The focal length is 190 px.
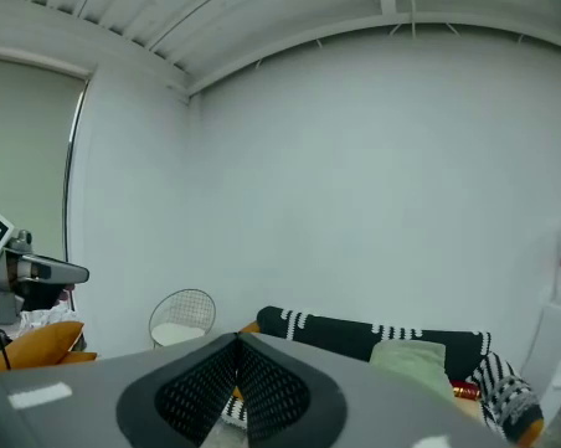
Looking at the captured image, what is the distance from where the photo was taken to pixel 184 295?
62.32 inches

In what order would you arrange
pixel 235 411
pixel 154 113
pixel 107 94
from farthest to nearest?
pixel 154 113
pixel 107 94
pixel 235 411

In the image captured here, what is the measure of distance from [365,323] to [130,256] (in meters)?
1.96

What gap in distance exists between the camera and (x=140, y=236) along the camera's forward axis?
1.35 metres

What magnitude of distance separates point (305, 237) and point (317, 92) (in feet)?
3.94

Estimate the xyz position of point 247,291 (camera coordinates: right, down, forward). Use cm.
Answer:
(-28.2, 59.6, 157.9)

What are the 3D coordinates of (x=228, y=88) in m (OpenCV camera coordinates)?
(-0.483, -1.453, 1.743)

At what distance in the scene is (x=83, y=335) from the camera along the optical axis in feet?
2.68

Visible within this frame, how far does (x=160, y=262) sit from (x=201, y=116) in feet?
5.40

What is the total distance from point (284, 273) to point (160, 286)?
46.72 inches

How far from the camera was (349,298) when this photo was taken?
1304 mm

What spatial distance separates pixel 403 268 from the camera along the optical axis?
1.20m

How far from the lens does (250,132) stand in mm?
1638

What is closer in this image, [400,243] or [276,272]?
[400,243]

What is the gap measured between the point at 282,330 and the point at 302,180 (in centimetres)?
119.5

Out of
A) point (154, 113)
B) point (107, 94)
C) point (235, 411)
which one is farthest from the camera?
point (154, 113)

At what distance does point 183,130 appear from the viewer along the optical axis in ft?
5.70

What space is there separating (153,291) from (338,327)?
163.5 centimetres

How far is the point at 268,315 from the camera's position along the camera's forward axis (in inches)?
57.68

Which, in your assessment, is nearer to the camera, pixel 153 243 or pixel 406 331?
pixel 406 331

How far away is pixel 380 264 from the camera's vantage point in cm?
125.3

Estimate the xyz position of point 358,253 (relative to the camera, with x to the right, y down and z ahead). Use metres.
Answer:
(0.552, 0.201, 1.309)

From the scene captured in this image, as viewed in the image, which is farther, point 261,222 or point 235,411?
point 261,222
